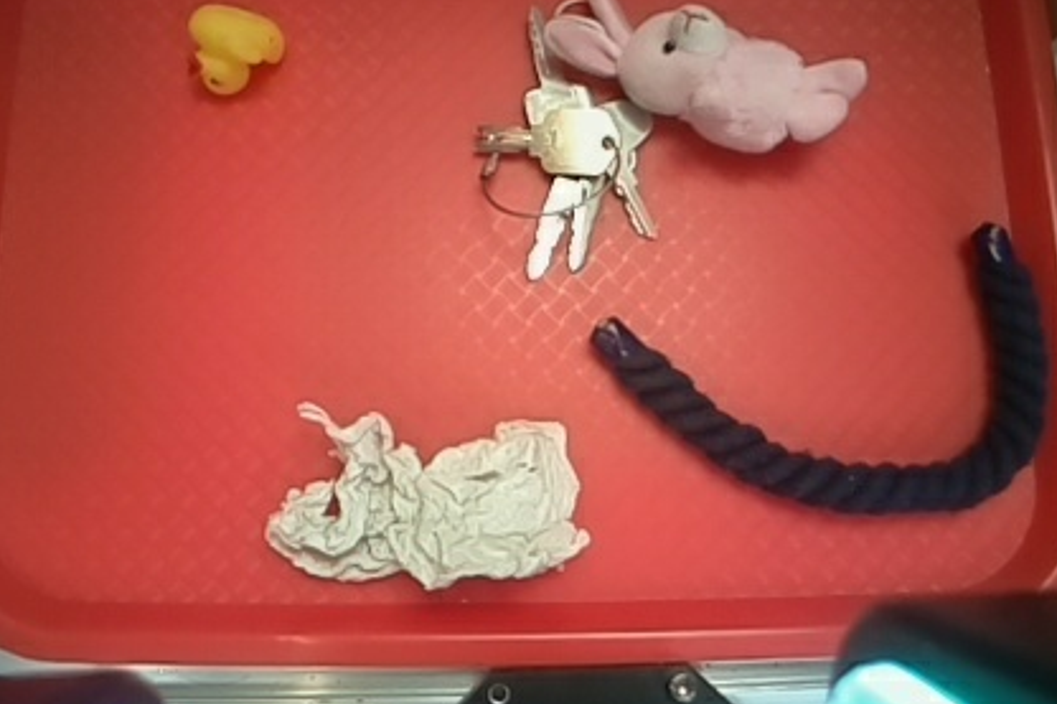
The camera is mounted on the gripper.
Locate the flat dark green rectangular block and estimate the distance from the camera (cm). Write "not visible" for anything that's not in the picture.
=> not visible
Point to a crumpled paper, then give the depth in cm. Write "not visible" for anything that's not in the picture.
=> (433, 509), 26.0 cm
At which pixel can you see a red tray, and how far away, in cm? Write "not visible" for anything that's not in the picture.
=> (85, 425), 28.7 cm
